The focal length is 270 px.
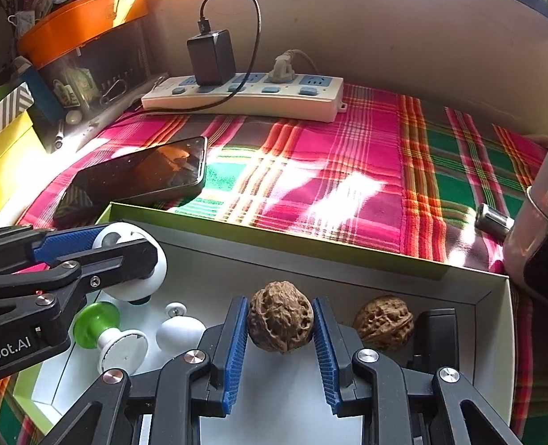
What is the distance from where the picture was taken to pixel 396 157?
0.22 metres

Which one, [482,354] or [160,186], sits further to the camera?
[160,186]

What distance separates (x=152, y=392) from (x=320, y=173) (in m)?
0.19

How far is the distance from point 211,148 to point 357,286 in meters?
0.18

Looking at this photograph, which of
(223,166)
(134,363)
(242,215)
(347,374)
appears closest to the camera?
(347,374)

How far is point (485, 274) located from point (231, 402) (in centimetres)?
12.5

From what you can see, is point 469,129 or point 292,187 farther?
point 469,129

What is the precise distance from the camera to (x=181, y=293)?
15.1 cm

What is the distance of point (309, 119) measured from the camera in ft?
0.87

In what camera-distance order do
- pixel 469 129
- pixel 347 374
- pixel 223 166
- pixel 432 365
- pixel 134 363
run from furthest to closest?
pixel 469 129, pixel 223 166, pixel 134 363, pixel 432 365, pixel 347 374

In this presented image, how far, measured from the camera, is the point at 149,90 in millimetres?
430

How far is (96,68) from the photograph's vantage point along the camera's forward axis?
334 millimetres

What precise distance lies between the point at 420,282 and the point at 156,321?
146mm

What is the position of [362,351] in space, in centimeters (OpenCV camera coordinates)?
(2.8, 4.1, 7.7)

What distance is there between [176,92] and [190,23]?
21.0 cm

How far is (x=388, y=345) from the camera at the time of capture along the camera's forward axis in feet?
0.35

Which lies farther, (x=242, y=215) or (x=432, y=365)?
(x=242, y=215)

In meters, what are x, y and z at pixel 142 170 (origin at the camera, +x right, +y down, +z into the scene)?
(-0.117, -0.047, 0.220)

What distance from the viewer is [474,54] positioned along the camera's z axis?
24.2cm

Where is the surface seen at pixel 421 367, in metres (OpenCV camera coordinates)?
(0.064, 0.063, 0.095)

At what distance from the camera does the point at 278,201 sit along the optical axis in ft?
0.63

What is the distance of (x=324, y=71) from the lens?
366 millimetres

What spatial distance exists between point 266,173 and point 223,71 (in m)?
0.17
